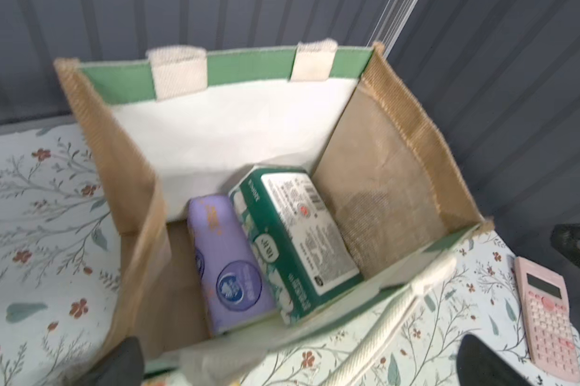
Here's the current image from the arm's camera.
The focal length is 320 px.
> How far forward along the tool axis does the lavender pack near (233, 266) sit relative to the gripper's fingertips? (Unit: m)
0.176 meters from the fingertips.
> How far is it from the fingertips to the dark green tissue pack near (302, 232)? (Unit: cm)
Roughly 21.2 centimeters.
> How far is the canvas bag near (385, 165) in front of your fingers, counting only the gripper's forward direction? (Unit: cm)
Around 20.1 centimeters forward.
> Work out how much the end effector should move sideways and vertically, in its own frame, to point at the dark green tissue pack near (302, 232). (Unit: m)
Shift 0.004 meters right and 0.099 meters down.
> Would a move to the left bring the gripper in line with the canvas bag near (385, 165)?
no
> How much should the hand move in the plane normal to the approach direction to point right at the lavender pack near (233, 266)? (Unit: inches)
It's 2.5 inches left and 5.1 inches down in the gripper's frame.
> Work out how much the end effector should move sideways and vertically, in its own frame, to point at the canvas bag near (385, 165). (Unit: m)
In the tool frame, pointing the fingers straight at the canvas bag near (385, 165) calls for a shift of 0.080 meters right and 0.038 meters down.
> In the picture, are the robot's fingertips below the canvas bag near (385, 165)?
Yes.
